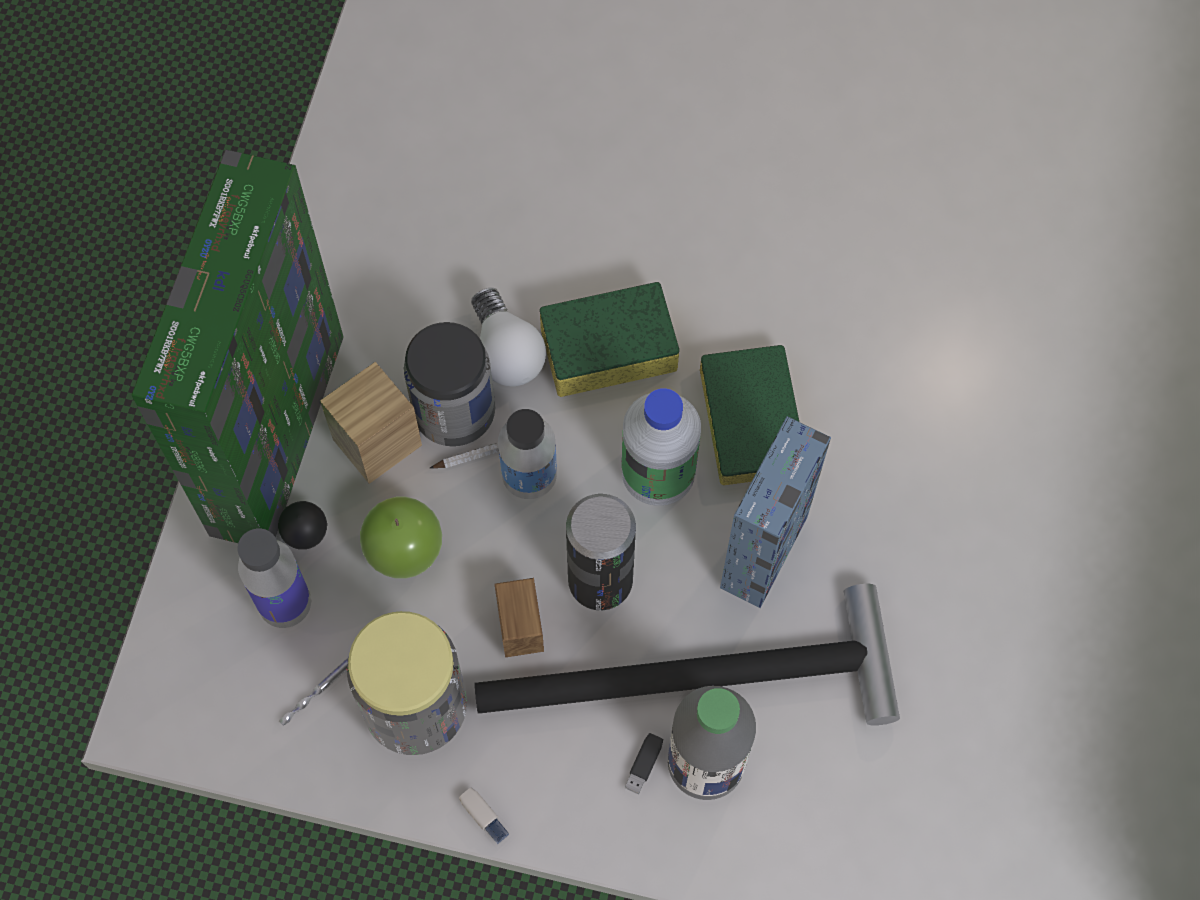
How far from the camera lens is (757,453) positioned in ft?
5.132

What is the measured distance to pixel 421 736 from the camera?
1.438 metres

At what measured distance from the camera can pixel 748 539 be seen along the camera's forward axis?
141.8cm

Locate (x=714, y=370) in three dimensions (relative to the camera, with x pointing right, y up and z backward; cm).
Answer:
(9.7, 6.7, -159.3)

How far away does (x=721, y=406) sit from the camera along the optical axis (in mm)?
1580

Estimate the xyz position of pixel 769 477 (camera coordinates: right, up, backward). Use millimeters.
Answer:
(126, -20, -1399)

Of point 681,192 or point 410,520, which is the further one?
point 681,192

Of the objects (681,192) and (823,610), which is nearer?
(823,610)

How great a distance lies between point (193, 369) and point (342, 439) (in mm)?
258

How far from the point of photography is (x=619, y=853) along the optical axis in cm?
146.4

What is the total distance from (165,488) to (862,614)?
1111 mm

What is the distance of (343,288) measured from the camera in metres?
1.652

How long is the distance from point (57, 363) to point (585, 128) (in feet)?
3.199

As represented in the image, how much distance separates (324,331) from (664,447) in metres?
0.306

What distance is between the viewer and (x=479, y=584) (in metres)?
1.548

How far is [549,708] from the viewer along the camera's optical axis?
1508 millimetres

